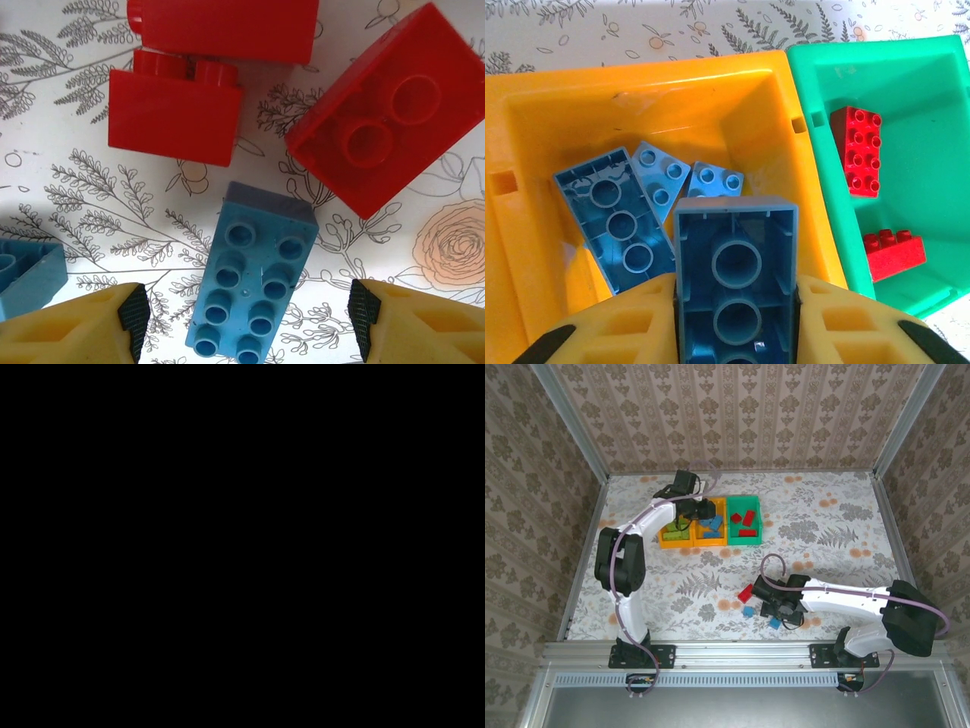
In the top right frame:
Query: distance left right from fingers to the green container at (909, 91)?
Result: Right 11.9 centimeters.
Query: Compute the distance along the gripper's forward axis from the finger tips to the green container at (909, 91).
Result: ~13.5 centimeters.
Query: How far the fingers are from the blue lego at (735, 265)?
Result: ~1.8 centimeters.
